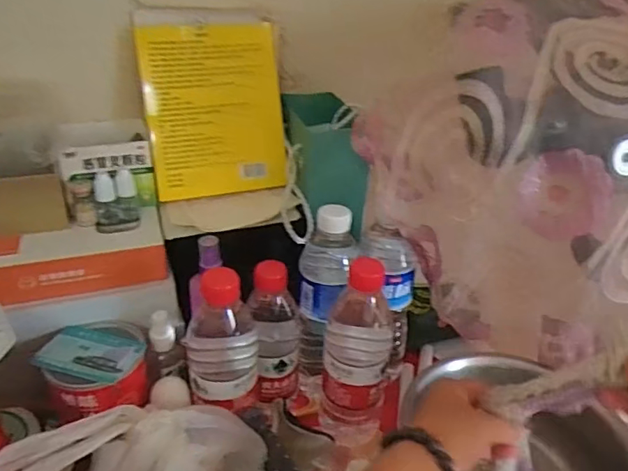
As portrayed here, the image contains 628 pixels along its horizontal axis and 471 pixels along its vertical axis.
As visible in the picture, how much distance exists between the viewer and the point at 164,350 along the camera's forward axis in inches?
20.11

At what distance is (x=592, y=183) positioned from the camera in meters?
0.415

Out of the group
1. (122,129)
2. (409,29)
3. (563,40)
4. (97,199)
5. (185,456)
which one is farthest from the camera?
(409,29)

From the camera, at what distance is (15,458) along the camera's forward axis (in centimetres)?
31.3

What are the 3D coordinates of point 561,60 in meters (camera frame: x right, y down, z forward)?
(0.199, -0.141, 0.432)

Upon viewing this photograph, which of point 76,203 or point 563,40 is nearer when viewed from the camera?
point 563,40

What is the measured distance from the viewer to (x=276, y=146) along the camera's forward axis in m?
0.595

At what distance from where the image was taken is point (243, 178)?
23.41 inches

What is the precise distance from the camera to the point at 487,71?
412 millimetres

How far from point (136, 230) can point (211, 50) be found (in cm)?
20.0

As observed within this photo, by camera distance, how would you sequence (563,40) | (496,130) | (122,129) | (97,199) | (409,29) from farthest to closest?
1. (409,29)
2. (122,129)
3. (97,199)
4. (563,40)
5. (496,130)

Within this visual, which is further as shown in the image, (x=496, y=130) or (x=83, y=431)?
(x=496, y=130)

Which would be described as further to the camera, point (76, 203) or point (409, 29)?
point (409, 29)

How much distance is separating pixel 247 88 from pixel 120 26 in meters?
0.142

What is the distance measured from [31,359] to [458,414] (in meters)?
0.356

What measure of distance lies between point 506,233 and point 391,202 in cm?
10.4

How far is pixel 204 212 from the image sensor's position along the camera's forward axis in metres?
0.548

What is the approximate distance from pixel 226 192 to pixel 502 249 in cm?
29.6

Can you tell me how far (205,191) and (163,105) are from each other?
0.100m

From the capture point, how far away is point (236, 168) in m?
0.590

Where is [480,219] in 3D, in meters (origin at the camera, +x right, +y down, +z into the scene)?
(0.142, -0.014, 0.457)

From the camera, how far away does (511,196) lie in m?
0.436

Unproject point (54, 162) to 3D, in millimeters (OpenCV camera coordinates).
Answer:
(-238, -67, 493)
